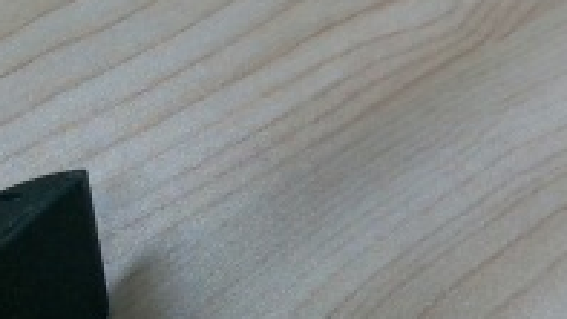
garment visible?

No

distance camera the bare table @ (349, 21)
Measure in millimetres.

117 millimeters

